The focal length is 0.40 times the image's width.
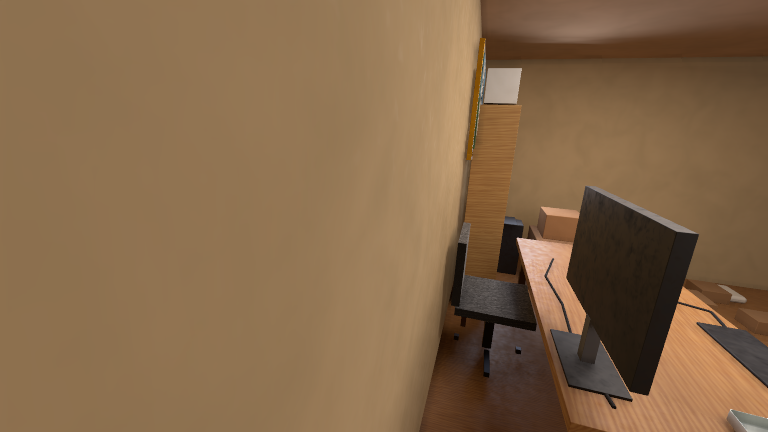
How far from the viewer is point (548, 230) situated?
11.810 ft

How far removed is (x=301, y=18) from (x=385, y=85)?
25.9 cm

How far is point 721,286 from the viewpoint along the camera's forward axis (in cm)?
386.4

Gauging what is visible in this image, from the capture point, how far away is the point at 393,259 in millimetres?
734

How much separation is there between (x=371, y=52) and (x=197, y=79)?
31.4cm

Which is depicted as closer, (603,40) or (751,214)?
(603,40)

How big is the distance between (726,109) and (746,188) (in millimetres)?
980

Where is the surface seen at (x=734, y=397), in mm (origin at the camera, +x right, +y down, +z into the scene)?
(1387, 718, 1272)

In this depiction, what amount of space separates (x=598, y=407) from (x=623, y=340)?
32.1 cm

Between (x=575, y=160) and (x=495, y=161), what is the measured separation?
2.173 m

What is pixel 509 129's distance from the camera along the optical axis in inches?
107.61

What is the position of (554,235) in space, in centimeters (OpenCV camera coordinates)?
(190.6, 21.8, 359.3)

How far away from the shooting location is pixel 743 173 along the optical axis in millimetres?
3810

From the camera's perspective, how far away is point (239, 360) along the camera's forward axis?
0.854 feet

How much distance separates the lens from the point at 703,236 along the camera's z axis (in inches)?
160.20

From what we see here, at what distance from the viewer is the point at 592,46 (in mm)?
3474

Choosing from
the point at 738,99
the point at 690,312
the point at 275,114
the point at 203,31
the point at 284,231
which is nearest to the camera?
the point at 203,31

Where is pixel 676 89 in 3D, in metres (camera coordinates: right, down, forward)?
(3.471, -1.501, 3.814)

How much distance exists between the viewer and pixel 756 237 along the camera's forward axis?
3913 mm

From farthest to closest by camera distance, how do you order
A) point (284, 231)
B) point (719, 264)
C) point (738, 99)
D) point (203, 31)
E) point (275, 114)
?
point (719, 264) > point (738, 99) > point (284, 231) > point (275, 114) > point (203, 31)

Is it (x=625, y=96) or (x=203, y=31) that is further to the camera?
(x=625, y=96)

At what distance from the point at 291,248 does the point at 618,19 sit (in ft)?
11.606

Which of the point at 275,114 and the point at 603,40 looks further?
the point at 603,40
